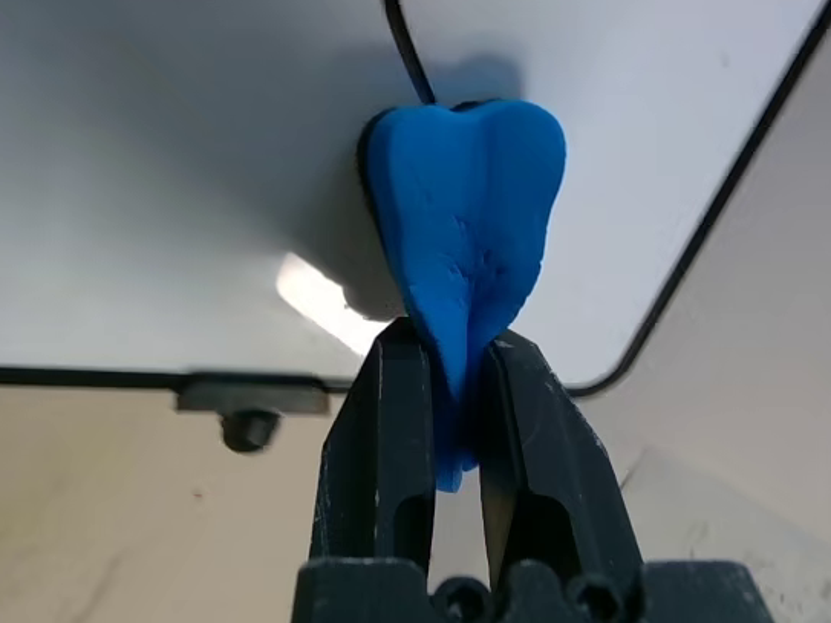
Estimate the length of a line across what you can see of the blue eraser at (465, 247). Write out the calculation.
True size ~ 6.4 cm
Opposite edges: (465, 110), (465, 469)
Size in pixels = 469 - 110 = 359 px
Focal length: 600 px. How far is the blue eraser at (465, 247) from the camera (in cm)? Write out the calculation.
Depth = focal length * true size / size in pixels = 600 * 6.4 / 359 = 10.7 cm
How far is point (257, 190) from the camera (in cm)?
11.1
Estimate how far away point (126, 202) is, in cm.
10.5
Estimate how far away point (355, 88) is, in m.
0.11
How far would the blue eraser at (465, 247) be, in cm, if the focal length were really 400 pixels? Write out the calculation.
Depth = focal length * true size / size in pixels = 400 * 6.4 / 359 = 7.1 cm
